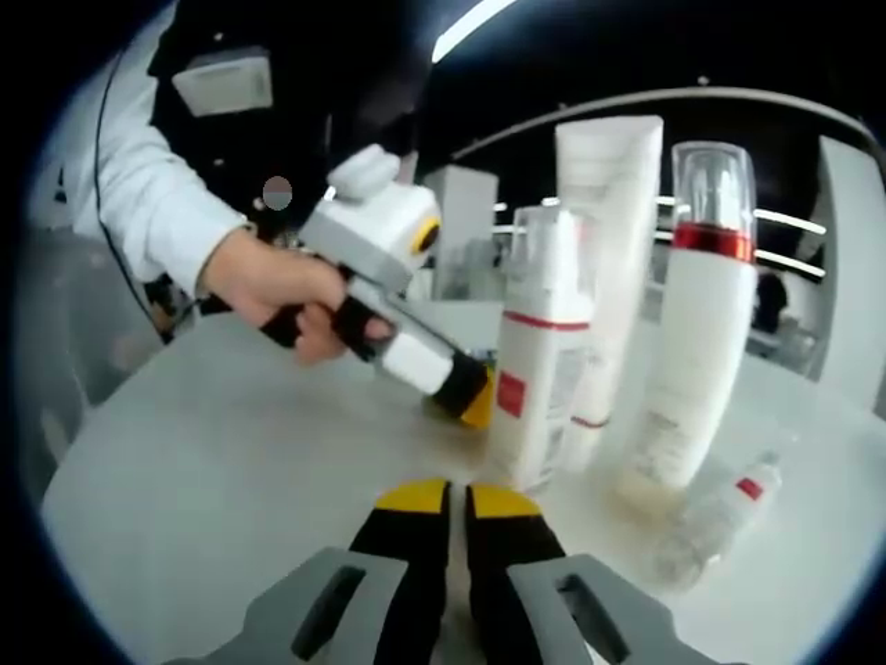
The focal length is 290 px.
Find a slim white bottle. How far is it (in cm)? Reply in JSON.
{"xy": [548, 305], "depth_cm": 9.5}
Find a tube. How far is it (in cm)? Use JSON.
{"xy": [611, 155], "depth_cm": 10.1}
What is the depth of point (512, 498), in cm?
9.2
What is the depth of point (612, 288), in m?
0.112
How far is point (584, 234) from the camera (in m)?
0.094
